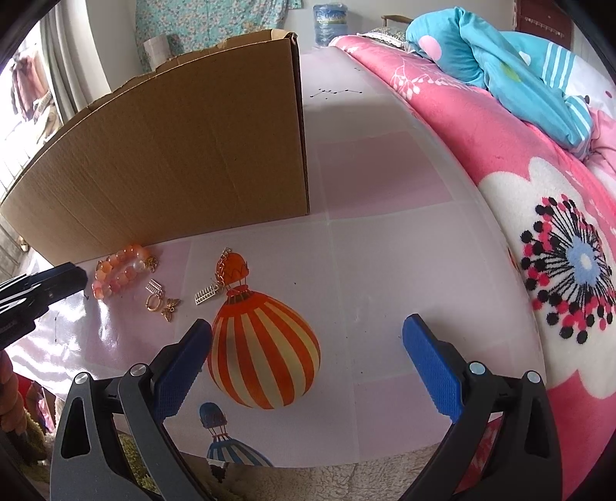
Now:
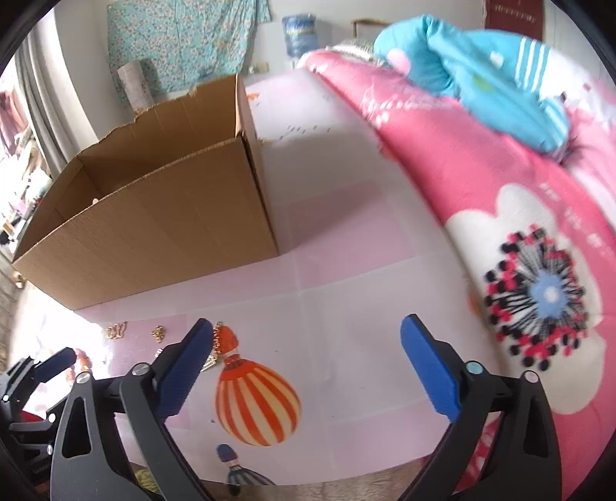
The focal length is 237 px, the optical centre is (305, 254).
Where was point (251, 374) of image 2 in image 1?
[260, 310]
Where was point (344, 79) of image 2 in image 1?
[375, 58]
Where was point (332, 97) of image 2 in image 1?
[363, 70]
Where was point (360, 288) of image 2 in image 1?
[396, 224]
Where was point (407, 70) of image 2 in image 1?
[438, 56]
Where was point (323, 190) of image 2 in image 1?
[355, 137]
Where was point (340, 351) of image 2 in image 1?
[373, 289]
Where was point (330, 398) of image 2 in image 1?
[358, 346]
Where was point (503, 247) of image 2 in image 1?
[538, 208]
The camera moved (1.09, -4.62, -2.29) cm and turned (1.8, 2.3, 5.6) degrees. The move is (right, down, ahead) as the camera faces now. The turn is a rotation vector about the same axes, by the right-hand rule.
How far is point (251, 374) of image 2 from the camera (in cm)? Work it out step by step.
Same point in image 1: (260, 310)
Lens distortion: too large to triangulate
Estimated depth ≈ 14.7 cm
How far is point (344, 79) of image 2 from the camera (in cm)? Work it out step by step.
Same point in image 1: (375, 58)
Lens distortion: too large to triangulate
Estimated depth ≈ 41.3 cm
